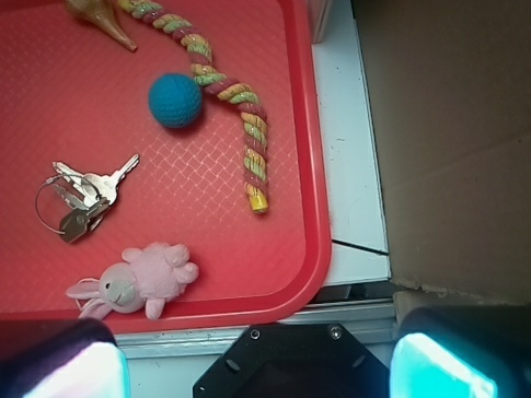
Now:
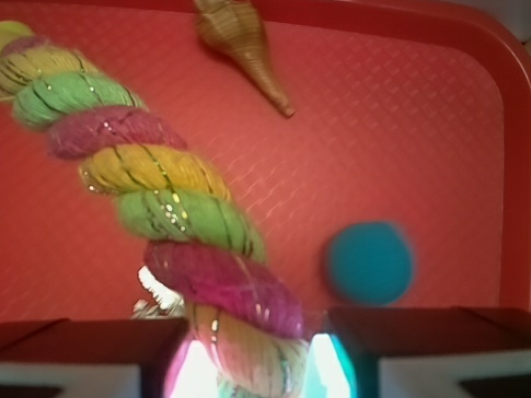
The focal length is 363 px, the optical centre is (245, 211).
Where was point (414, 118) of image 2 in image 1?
[218, 34]
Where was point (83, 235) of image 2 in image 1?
[18, 151]
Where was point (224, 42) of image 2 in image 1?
[81, 12]
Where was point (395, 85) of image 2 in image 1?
[203, 15]
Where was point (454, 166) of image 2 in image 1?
[251, 59]
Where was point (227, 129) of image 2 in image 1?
[96, 67]
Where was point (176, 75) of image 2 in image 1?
[61, 41]
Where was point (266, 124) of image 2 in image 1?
[121, 58]
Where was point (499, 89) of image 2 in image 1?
[279, 1]
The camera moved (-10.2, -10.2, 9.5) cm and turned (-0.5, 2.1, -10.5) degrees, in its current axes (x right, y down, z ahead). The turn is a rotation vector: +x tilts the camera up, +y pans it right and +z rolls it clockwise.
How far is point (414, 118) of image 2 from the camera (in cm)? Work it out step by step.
Same point in image 1: (218, 34)
Lens distortion: small
Without the rotation = (218, 34) rotated by (0.5, -2.1, 10.5) degrees = (238, 27)
Disparity in x = 238 - 414 = -176 px
Pixels from centre = 238 - 245 = -7 px
Depth = (focal length * move right - pixels from centre * move ahead) / disparity = (363 * (-10.2) - (-7) * 9.5) / (-176) = (-3702.6 - (-66.5)) / (-176) = -3636.1 / (-176) = 20.7 cm
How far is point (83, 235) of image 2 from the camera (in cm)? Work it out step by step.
Same point in image 1: (18, 151)
Lens distortion: too large to triangulate
Estimated depth ~ 19.5 cm
